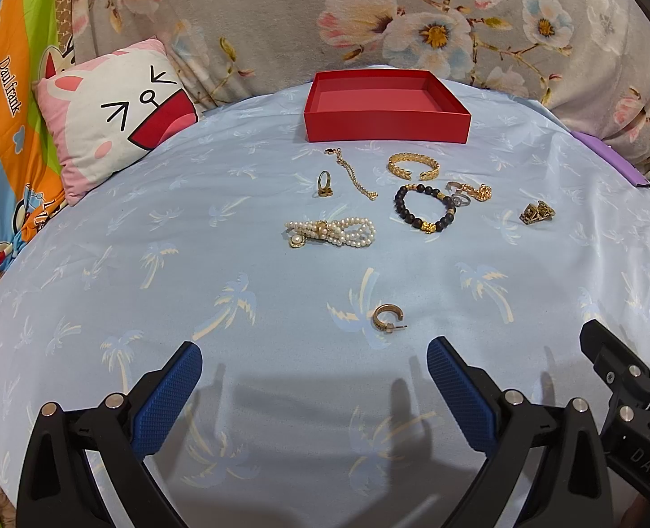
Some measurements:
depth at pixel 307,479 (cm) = 9.7
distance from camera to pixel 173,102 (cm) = 45.8
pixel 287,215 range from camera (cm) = 24.1
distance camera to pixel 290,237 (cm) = 21.6
